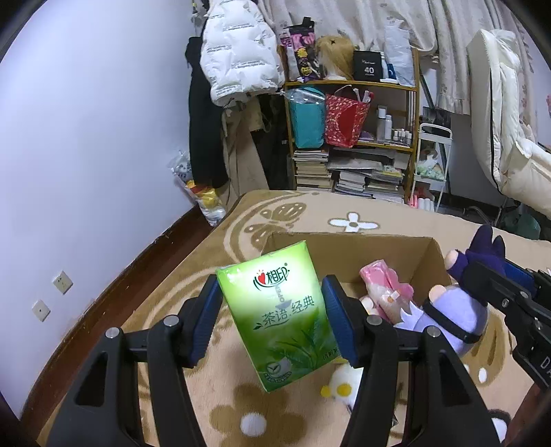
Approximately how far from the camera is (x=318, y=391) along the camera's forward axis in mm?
206

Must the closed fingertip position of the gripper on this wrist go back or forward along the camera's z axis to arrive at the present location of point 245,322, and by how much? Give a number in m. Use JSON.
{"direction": "back", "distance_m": 0.034}

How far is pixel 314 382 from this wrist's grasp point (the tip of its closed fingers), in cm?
20.2

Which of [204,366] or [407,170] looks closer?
[204,366]

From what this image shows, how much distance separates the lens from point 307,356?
99 mm

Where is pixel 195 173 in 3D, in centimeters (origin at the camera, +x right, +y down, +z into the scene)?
(-40.6, -27.4, 105.3)

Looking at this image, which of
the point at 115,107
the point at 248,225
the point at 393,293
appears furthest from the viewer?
the point at 115,107

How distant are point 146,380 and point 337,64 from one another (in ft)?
4.30

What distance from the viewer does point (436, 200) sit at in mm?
1038

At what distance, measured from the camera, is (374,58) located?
69.7 cm

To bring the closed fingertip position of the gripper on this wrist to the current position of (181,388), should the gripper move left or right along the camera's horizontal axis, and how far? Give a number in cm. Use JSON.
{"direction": "left", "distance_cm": 2.6}

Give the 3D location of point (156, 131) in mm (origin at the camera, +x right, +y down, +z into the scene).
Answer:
(-626, -504, 944)

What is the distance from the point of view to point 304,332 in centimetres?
10.2

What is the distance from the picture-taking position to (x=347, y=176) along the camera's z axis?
3.682 feet

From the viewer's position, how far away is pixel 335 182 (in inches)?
46.89

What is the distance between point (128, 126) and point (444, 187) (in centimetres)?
192.7

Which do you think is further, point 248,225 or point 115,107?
point 115,107

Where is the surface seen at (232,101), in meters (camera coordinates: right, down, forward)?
(-0.185, -0.580, 0.865)

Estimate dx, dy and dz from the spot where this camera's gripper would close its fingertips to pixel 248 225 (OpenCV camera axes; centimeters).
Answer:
(-5.8, -3.2, 39.8)

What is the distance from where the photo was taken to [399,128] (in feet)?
3.28

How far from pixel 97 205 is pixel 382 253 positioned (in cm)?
110.0

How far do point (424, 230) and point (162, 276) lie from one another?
120.0cm

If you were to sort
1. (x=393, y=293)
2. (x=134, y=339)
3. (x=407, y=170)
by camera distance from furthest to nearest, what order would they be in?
(x=407, y=170) > (x=393, y=293) > (x=134, y=339)

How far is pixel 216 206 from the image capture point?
47.63 inches

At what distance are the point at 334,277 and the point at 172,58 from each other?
1.39 metres

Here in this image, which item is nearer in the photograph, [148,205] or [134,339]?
[134,339]

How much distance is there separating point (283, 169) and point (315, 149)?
0.24 meters
